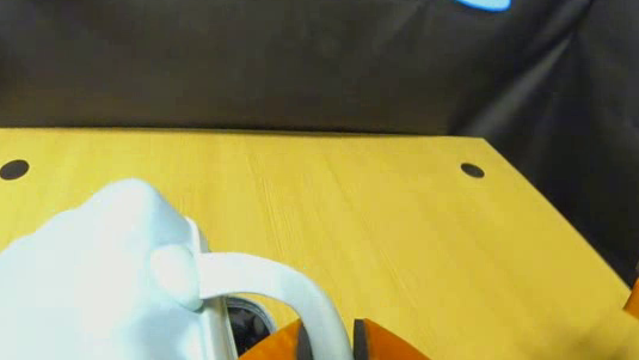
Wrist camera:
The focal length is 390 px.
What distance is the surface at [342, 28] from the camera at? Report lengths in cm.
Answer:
61.6
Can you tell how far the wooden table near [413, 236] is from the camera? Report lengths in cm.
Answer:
56.6
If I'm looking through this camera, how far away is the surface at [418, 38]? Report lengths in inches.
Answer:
26.4
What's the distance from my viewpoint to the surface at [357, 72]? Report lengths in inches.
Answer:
27.0
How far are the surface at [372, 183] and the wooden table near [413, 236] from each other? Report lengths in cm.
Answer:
14.2
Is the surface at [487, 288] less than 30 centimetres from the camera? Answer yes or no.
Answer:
no
